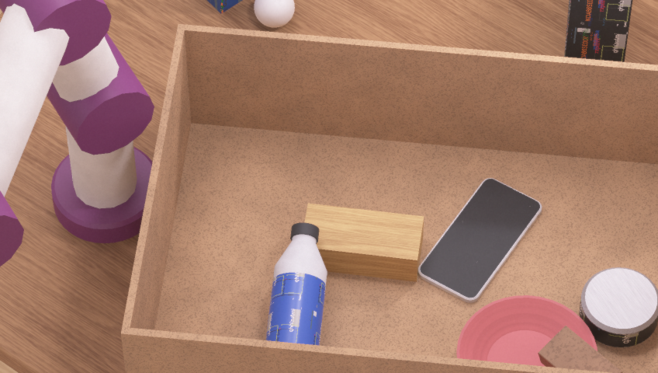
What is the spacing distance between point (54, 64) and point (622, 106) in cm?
66.3

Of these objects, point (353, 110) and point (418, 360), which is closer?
point (418, 360)

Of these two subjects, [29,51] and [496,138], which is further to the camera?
[496,138]

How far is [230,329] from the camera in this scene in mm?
2954

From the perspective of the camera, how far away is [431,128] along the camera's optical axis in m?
3.07

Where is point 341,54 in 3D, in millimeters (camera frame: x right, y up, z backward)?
(14, 143, -2983)

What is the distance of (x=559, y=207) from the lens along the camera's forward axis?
3046 mm

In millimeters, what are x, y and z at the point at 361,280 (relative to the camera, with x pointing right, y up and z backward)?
(35, -102, -2991)

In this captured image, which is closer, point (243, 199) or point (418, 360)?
point (418, 360)

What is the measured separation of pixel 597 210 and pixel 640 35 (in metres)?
0.26

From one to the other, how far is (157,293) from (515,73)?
17.82 inches

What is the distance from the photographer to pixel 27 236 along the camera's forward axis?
3029mm

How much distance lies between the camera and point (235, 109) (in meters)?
3.09

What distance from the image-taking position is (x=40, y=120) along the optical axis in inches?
122.91

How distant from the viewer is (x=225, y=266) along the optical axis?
3001 mm

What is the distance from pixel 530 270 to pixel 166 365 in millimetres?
444

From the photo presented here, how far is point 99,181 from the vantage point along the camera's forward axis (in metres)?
2.97
